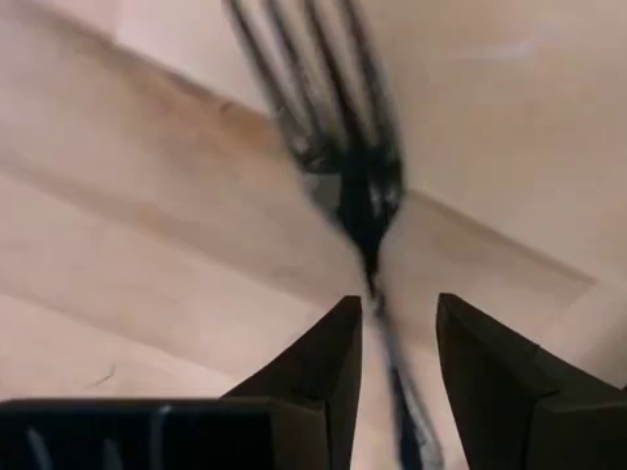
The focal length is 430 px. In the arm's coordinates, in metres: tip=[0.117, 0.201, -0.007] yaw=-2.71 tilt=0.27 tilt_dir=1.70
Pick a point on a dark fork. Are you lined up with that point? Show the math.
Dark fork: at (341, 144)
Going straight down, the gripper lands at: (404, 291)
Gap right in the image ≈ -0.016 m
Gap up in the image ≈ 0.042 m
Image right, in the arm's axes = (cos(yaw), sin(yaw)) = (cos(-2.71), sin(-2.71)) = (-0.908, -0.418)
Image up, in the arm's axes = (-sin(yaw), cos(yaw)) = (0.418, -0.908)
Move = gap right · image right + gap up · image up = -0.016 · (-0.908, -0.418) + 0.042 · (0.418, -0.908) = (0.032, -0.031) m
Target = tip + move = (0.117, 0.201) + (0.032, -0.031) = (0.149, 0.170) m
Distance to move = √(0.032² + (-0.031)²) = 0.045 m
Lined up (within 0.02 m)? 0.045 ≥ 0.02, so no
